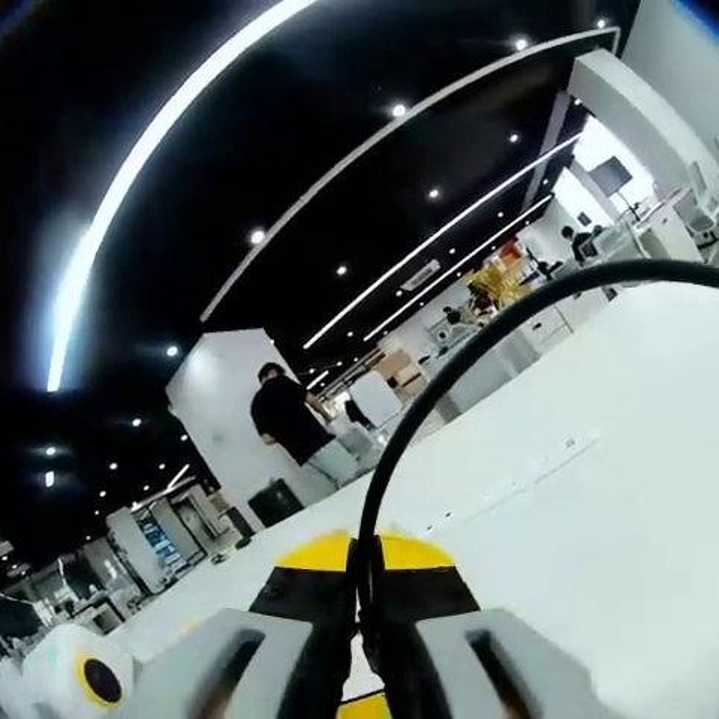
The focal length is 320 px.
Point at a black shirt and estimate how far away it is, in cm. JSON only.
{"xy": [283, 415], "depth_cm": 238.9}
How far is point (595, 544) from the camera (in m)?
0.176
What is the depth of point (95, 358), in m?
2.442
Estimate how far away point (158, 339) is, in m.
3.019
